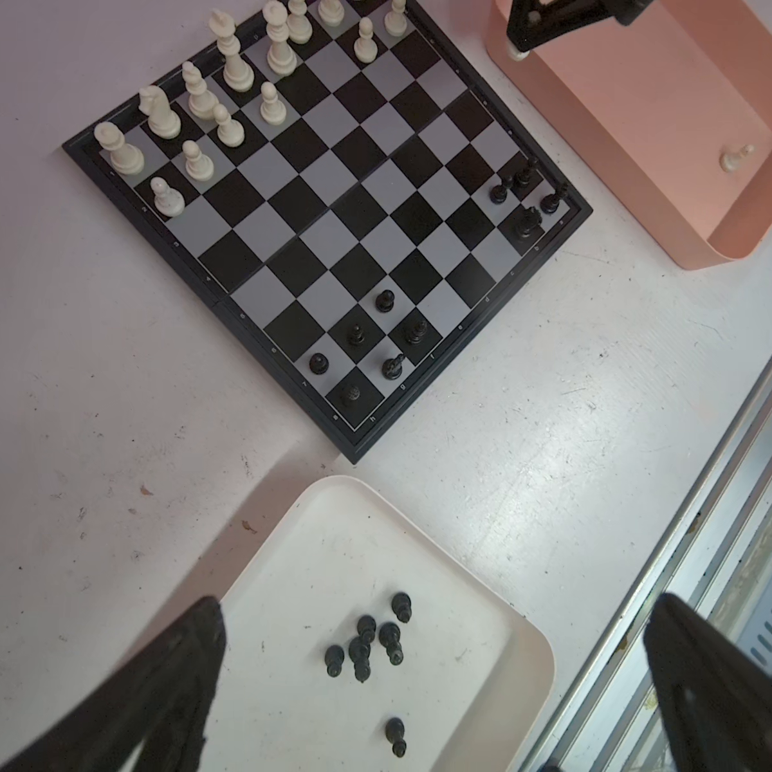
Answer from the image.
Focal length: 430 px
What's the lateral misalignment of the white tray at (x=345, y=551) relative to the jaws? Report lengths in centimeters.
left: 5.3 cm
Estimate how much forward motion is left before the fingertips draw even with the chessboard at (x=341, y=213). Report lengths in centimeters.
24.3 cm
left or right to line up w/ the chessboard?
left
Determine the axial distance between the fingertips and the white tray. Report lengths in centimeters.
14.3 cm
up or down in the picture so the gripper points at the chessboard
up
